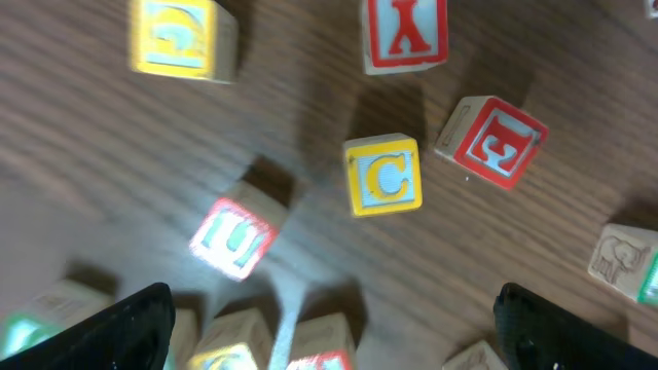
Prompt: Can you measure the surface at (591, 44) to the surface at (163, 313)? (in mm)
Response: 208

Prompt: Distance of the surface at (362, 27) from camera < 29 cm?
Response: Yep.

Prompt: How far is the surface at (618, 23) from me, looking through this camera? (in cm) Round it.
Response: 15

